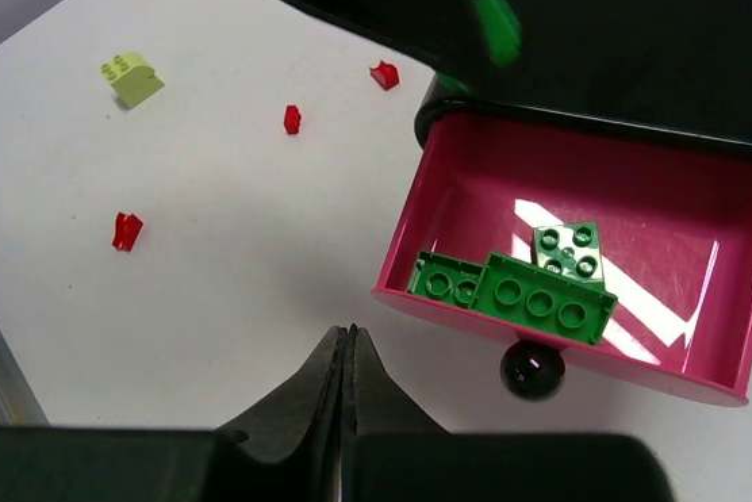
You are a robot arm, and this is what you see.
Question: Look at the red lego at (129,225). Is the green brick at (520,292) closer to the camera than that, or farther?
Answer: closer

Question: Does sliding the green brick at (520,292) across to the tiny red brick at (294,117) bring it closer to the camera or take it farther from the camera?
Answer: farther

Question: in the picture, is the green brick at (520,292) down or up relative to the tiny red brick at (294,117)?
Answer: down

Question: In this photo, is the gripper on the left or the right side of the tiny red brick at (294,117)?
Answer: right

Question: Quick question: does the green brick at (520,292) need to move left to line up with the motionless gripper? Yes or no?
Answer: Yes

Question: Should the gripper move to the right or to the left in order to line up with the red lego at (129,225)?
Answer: left

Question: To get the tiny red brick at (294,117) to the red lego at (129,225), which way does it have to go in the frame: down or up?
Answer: down

